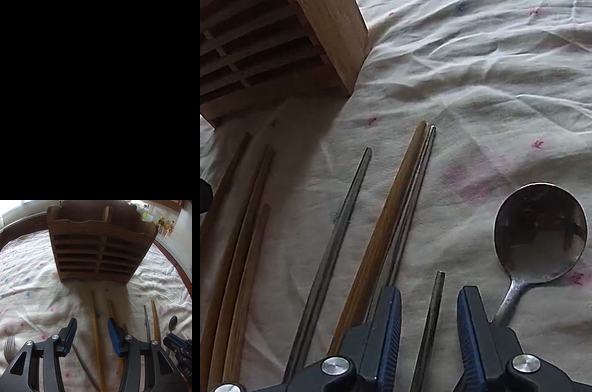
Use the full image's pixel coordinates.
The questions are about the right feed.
(1) I'm trying to tell which is farther from the camera, the spot at (571, 269) or the spot at (462, 247).
Solution: The spot at (462, 247)
(2) How far is the metal chopstick near (427, 348) away from the spot at (427, 183)?
Solution: Around 7.3 centimeters
(3) From where this photo was taken, how far away is the metal chopstick near (427, 348)?
Solution: Around 12.1 centimeters
(4) Now determine: the spot at (475, 304) or the spot at (310, 266), which is farther from the camera?
Solution: The spot at (310, 266)
(5) How far is the spot at (427, 183) from me, looking through this camera?
Solution: Around 16.2 centimeters
